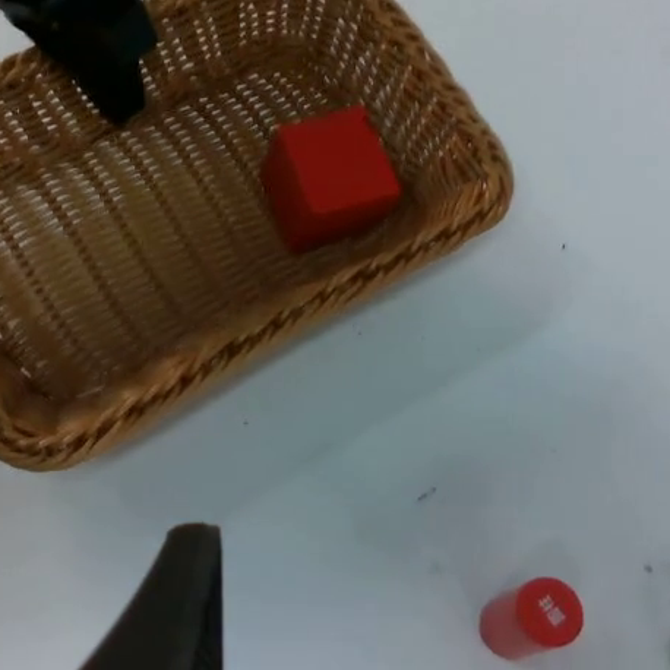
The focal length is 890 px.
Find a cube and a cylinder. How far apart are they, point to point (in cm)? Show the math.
Cube: pixel (329, 177), depth ≈ 45.5 cm
Cylinder: pixel (530, 615), depth ≈ 37.4 cm
Gap across the image ≈ 21.1 cm
Depth gap = 45.5 − 37.4 = 8.1 cm
Straight-line distance = √(gap across the image² + depth gap²) = √(21.1² + 8.1²) = 22.6 cm
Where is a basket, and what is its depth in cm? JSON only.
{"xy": [3, 423], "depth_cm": 39.0}
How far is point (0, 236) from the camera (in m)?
0.492
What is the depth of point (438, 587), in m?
0.436
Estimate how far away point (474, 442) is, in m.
0.468
